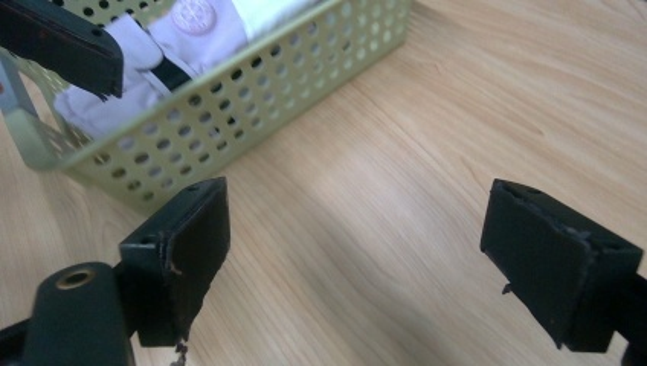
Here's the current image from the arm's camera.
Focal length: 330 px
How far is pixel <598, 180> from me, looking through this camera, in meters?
~0.216 meters

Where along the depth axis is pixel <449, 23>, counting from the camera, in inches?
~12.2 inches

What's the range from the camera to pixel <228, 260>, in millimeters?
~216 millimeters

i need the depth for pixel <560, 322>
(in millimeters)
~68 millimeters

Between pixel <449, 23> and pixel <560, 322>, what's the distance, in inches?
~12.2 inches

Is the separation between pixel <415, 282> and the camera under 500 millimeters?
Yes

